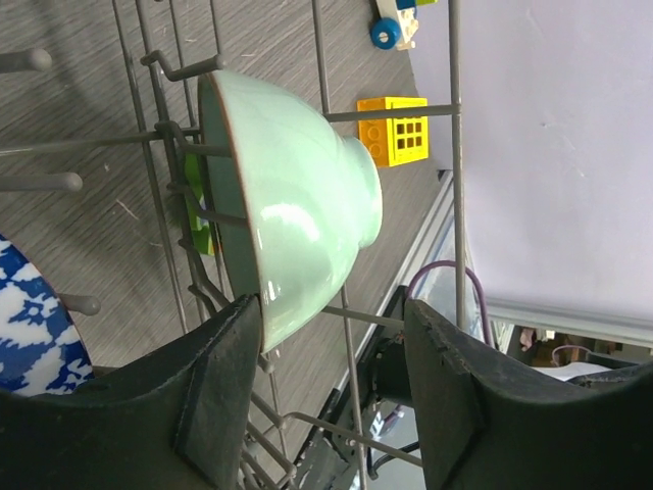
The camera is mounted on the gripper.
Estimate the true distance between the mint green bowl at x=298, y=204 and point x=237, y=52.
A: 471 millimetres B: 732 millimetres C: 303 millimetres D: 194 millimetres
D: 194 millimetres

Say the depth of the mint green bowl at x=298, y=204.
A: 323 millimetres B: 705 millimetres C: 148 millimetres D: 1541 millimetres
C: 148 millimetres

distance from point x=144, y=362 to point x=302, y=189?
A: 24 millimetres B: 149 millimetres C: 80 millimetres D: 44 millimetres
C: 80 millimetres

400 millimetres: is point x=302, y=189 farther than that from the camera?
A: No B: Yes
A: No

